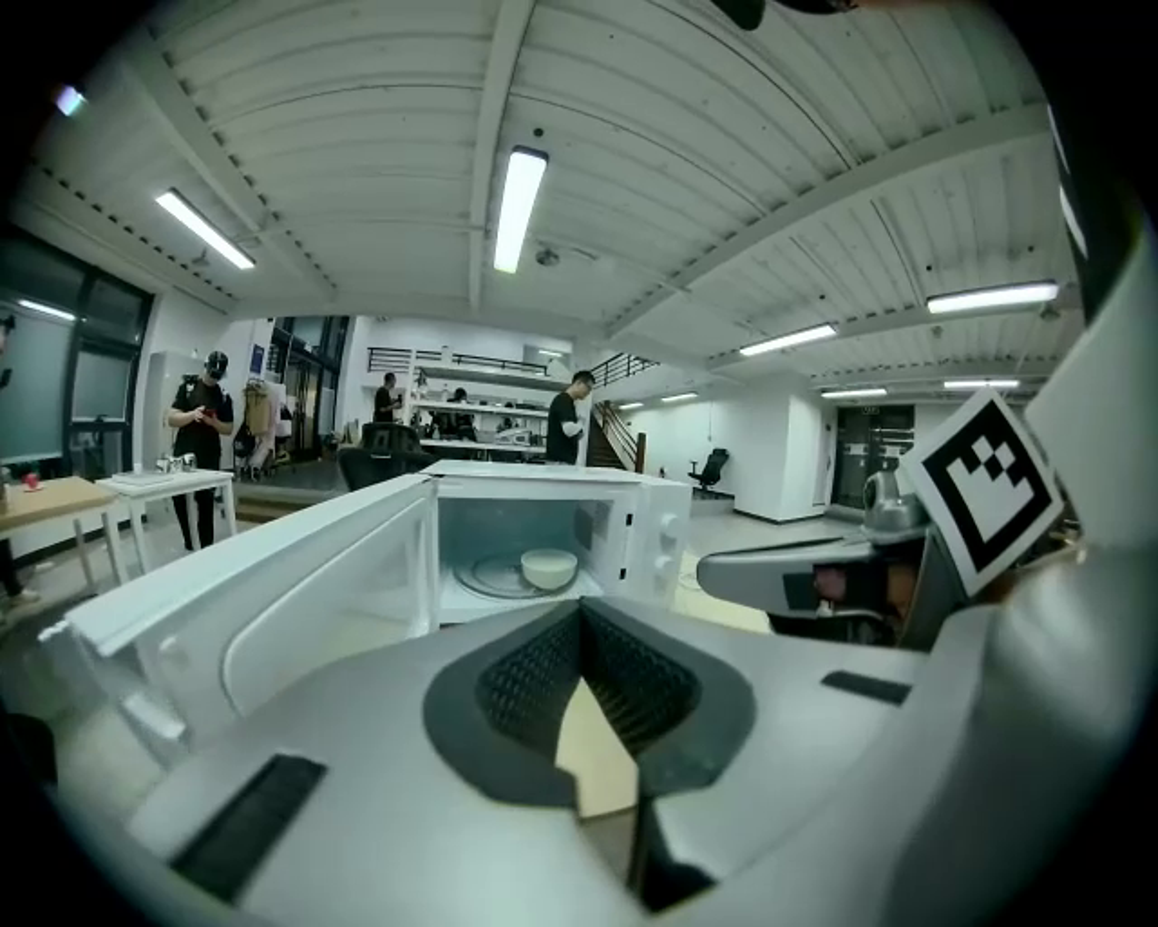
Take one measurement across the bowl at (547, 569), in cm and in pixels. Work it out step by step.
True span ≈ 9.8 cm
Opposite edges: (522, 570), (576, 570)
Span in the image = 576 - 522 = 54 px
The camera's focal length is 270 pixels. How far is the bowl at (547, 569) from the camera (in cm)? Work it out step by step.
Depth = focal length * true span / span in the image = 270 * 9.8 / 54 = 49.0 cm
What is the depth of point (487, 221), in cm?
169.6
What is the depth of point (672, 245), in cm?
204.3
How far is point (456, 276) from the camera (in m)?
2.655
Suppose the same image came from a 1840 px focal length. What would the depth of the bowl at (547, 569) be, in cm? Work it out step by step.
Depth = focal length * true span / span in the image = 1840 * 9.8 / 54 = 333.9 cm
